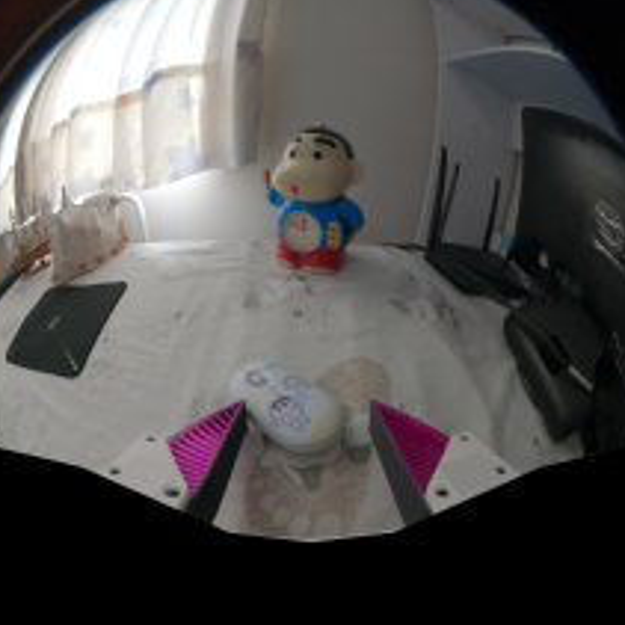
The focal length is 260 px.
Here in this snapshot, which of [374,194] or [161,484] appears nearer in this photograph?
[161,484]

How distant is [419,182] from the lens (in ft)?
1.986

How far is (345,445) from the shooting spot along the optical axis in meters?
0.189

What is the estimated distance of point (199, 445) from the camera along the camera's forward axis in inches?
3.86

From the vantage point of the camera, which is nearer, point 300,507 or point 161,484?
point 161,484

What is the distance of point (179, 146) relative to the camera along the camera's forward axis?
0.464 m

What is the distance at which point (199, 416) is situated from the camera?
0.644 ft

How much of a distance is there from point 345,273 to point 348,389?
0.709 feet

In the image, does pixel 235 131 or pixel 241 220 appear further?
pixel 241 220

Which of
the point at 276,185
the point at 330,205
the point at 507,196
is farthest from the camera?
the point at 507,196

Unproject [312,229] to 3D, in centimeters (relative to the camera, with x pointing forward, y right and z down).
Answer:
(35.8, 0.0, -11.8)

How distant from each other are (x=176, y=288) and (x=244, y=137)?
39.7cm

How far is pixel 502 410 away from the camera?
21.0 cm

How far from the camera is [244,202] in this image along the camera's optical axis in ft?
2.175

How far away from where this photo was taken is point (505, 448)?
0.172 m

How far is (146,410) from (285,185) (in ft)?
1.012

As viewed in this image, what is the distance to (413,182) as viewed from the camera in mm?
608

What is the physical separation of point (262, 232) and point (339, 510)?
703 millimetres

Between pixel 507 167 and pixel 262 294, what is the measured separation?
790 millimetres

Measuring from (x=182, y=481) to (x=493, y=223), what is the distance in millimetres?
651

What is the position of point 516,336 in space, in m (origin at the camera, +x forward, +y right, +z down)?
(0.263, 0.273, 0.033)

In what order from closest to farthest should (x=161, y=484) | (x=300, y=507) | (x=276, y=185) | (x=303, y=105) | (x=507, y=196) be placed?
1. (x=161, y=484)
2. (x=300, y=507)
3. (x=276, y=185)
4. (x=303, y=105)
5. (x=507, y=196)

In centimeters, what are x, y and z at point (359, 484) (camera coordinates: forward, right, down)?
(16.1, 3.6, 12.9)
